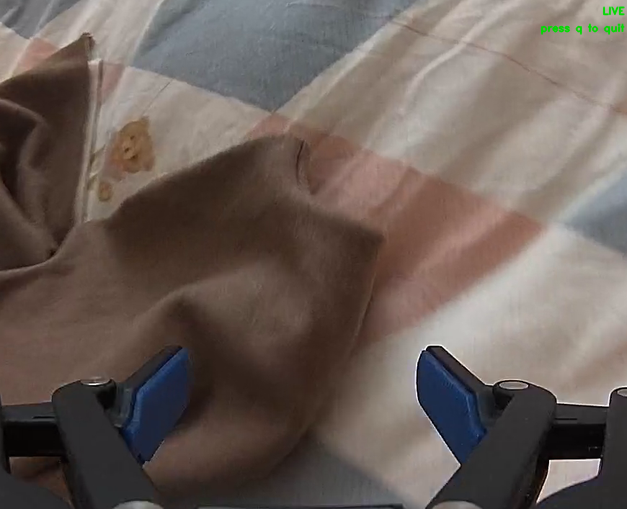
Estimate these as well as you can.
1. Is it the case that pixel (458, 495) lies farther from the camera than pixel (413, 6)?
Nope.
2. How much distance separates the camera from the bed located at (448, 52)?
22.0 cm.
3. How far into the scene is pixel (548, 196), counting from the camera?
20.1 cm.
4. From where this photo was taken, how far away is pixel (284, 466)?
21.3 cm.
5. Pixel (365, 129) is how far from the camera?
23.0 cm.
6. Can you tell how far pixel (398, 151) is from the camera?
22.4 cm.
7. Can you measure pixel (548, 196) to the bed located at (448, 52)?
7.7 cm.
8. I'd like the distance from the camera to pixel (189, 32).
28.2 cm.
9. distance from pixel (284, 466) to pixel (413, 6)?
21.2 cm.
